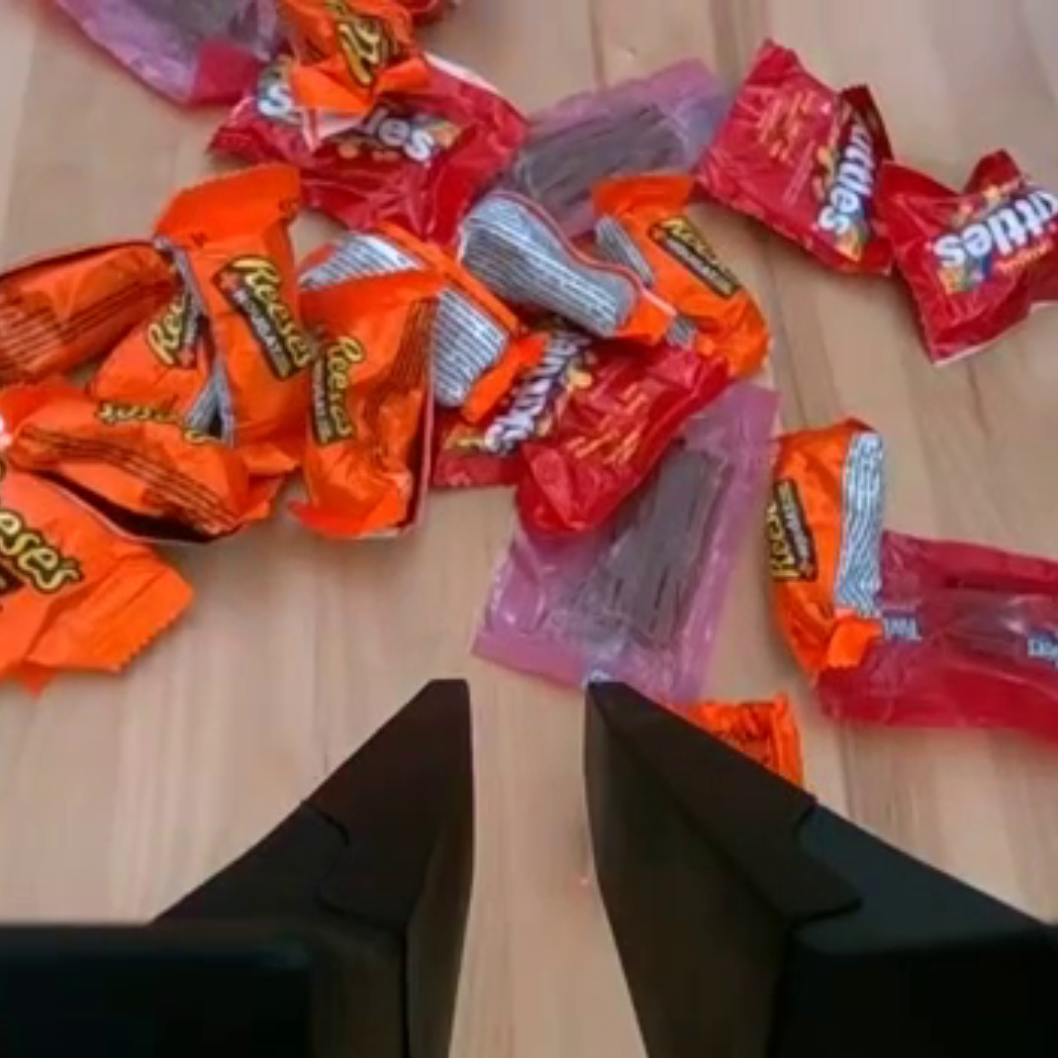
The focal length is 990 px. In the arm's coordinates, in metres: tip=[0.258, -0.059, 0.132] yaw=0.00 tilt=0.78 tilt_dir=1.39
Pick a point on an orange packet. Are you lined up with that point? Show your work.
Orange packet: pixel (37, 595)
Going straight down, the gripper lands at: (398, 868)
Error right in the picture ≈ -0.089 m
Error up in the picture ≈ 0.059 m
Picture right, in the arm's axes = (cos(yaw), sin(yaw)) = (cos(0.00), sin(0.00)) = (1.000, 0.000)
Picture up, in the arm's axes = (-sin(yaw), cos(yaw)) = (0.000, 1.000)
Move = error right × picture right + error up × picture up = -0.089 × (1.000, 0.000) + 0.059 × (0.000, 1.000) = (-0.089, 0.059) m
Target = tip + move = (0.258, -0.059) + (-0.089, 0.059) = (0.169, 0.000) m
Length of the move = √((-0.089)² + 0.059²) = 0.107 m
Lined up (within 0.02 m)? 0.107 ≥ 0.02, so no
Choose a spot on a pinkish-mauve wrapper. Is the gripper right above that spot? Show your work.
Pinkish-mauve wrapper: pixel (550, 635)
Going straight down, the gripper lands at: (398, 868)
Error right in the picture ≈ 0.039 m
Error up in the picture ≈ 0.061 m
Picture right, in the arm's axes = (cos(yaw), sin(yaw)) = (cos(0.00), sin(0.00)) = (1.000, 0.000)
Picture up, in the arm's axes = (-sin(yaw), cos(yaw)) = (0.000, 1.000)
Move = error right × picture right + error up × picture up = 0.039 × (1.000, 0.000) + 0.061 × (0.000, 1.000) = (0.039, 0.061) m
Target = tip + move = (0.258, -0.059) + (0.039, 0.061) = (0.297, 0.002) m
Length of the move = √(0.039² + 0.061²) = 0.072 m
Lined up (within 0.02 m)? 0.072 ≥ 0.02, so no
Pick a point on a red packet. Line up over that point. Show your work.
Red packet: pixel (995, 262)
Going straight down, the gripper lands at: (398, 868)
Error right in the picture ≈ 0.190 m
Error up in the picture ≈ 0.191 m
Picture right, in the arm's axes = (cos(yaw), sin(yaw)) = (cos(0.00), sin(0.00)) = (1.000, 0.000)
Picture up, in the arm's axes = (-sin(yaw), cos(yaw)) = (0.000, 1.000)
Move = error right × picture right + error up × picture up = 0.190 × (1.000, 0.000) + 0.191 × (0.000, 1.000) = (0.190, 0.191) m
Target = tip + move = (0.258, -0.059) + (0.190, 0.191) = (0.448, 0.132) m
Length of the move = √(0.190² + 0.191²) = 0.269 m
Lined up already (within 0.02 m)? 0.269 ≥ 0.02, so no
